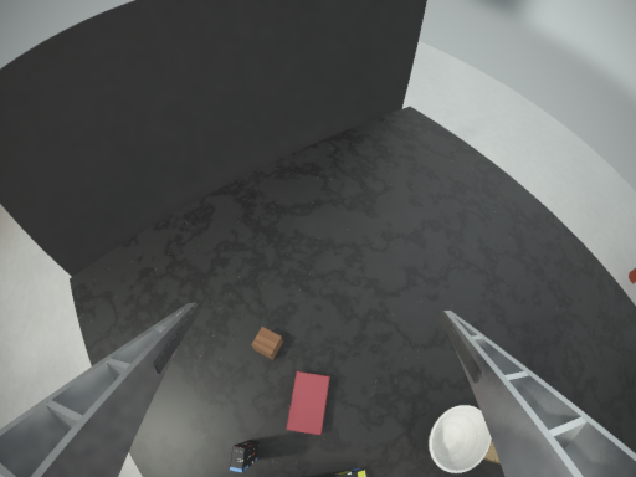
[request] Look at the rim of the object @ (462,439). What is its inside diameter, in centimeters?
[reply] 9.7 centimeters
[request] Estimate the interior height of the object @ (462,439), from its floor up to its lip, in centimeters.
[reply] 5.2 centimeters
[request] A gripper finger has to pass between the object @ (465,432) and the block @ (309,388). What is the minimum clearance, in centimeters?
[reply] 15.3 centimeters
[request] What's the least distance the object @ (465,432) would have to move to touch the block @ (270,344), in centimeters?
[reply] 25.9 centimeters
